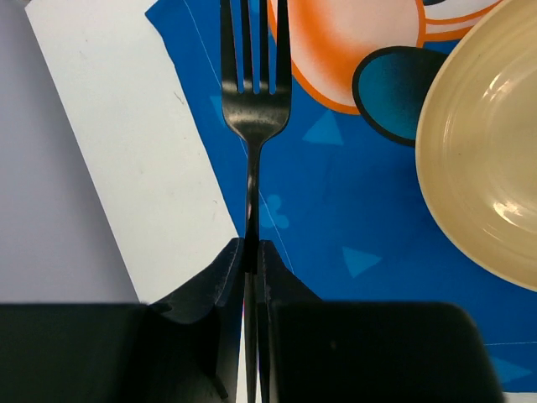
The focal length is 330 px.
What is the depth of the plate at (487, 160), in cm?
21.3
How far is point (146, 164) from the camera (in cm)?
39.6
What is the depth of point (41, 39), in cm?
42.5
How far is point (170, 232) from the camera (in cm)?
40.8
